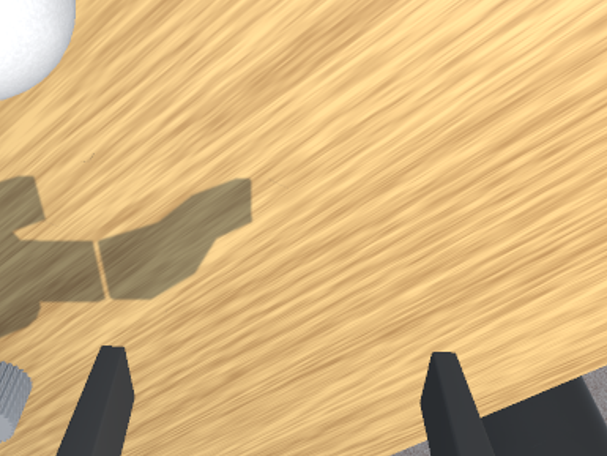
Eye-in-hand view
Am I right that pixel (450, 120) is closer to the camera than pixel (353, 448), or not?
yep
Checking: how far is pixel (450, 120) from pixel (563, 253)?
approx. 0.074 meters
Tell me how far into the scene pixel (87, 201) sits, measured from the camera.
approx. 0.207 meters
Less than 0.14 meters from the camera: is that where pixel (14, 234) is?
nope
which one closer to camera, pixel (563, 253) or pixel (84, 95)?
pixel (84, 95)
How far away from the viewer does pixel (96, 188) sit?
approx. 0.204 meters
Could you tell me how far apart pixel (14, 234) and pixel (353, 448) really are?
approx. 0.188 meters
